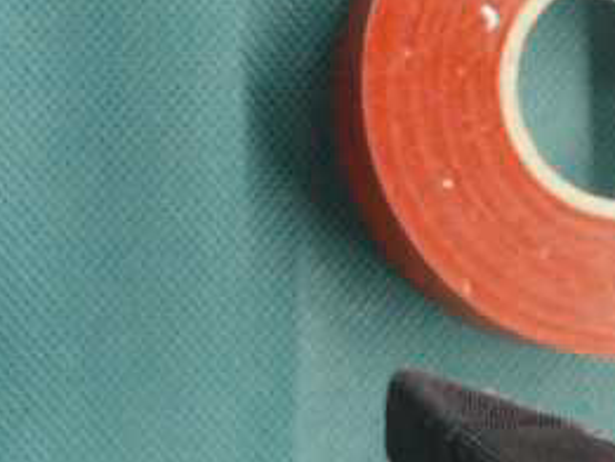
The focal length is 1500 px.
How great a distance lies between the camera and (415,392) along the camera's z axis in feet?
0.53

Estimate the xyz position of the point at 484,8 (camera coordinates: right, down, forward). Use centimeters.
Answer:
(2.3, -3.0, 20.8)

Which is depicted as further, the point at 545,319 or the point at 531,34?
the point at 531,34

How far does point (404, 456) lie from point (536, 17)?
0.07m

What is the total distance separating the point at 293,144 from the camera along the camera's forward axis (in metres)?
0.22

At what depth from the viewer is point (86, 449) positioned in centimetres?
21.1

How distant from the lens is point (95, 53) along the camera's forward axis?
21.5cm

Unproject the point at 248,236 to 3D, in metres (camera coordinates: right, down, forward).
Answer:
(-0.008, 0.001, 0.218)

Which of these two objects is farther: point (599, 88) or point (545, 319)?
point (599, 88)

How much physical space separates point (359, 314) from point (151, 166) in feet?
0.12

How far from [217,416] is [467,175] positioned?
49 mm

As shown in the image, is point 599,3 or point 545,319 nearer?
point 545,319

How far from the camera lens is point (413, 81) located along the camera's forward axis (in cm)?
20.5

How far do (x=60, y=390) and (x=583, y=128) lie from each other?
86mm

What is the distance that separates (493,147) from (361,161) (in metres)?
0.02

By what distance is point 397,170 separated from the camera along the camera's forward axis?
0.20m

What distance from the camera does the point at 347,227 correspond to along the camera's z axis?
8.70 inches

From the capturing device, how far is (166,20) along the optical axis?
21.7 centimetres

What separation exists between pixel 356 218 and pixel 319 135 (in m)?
0.01

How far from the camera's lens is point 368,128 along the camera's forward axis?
20.3cm

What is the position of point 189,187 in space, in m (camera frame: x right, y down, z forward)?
(-0.017, -0.006, 0.216)
